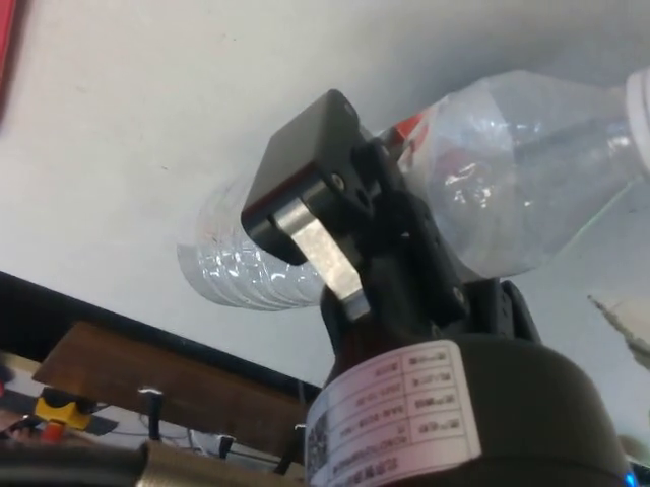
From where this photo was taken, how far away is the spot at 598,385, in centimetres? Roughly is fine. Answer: 56cm
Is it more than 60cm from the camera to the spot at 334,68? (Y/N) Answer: N
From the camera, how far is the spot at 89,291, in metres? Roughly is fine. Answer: 0.60m
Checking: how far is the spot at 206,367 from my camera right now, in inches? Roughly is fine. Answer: 35in
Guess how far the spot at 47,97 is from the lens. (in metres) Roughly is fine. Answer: 0.35m
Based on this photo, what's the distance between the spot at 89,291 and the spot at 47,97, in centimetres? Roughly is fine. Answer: 28cm
